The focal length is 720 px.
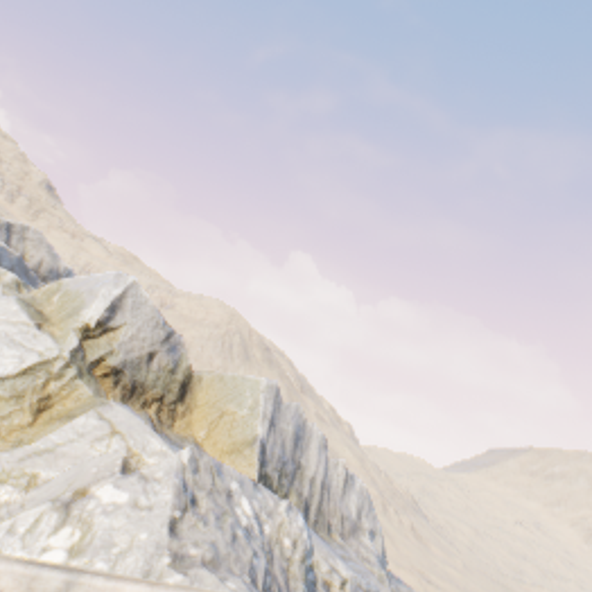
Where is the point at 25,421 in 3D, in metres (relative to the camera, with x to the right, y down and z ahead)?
(-7.41, 3.23, 23.34)

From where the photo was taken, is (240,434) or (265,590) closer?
(265,590)

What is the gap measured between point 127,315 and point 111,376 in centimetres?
199

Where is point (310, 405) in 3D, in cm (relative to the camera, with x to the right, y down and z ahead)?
(238, 1108, 8314)

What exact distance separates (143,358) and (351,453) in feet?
182

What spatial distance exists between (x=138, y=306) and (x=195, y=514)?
35.2 ft

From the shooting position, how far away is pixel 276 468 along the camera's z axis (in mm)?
27351

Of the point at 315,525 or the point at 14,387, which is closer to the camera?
the point at 14,387

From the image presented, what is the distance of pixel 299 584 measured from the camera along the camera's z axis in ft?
69.1

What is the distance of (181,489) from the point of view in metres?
17.3

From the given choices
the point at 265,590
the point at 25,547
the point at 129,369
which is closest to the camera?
the point at 25,547

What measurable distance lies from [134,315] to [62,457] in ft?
19.7

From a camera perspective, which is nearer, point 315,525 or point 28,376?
point 28,376

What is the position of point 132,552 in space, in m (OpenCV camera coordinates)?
(-2.84, 4.55, 15.41)

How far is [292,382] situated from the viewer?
84094mm

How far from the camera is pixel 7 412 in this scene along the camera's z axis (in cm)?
2307

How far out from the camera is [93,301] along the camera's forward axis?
25.6 m

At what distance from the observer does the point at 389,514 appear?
71242mm

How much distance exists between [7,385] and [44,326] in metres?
2.41

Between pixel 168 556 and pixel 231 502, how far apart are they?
13.1ft

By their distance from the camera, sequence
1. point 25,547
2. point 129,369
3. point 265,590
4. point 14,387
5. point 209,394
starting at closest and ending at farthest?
point 25,547, point 265,590, point 14,387, point 129,369, point 209,394

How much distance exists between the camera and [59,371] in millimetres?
23915

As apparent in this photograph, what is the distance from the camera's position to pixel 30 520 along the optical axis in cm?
1595
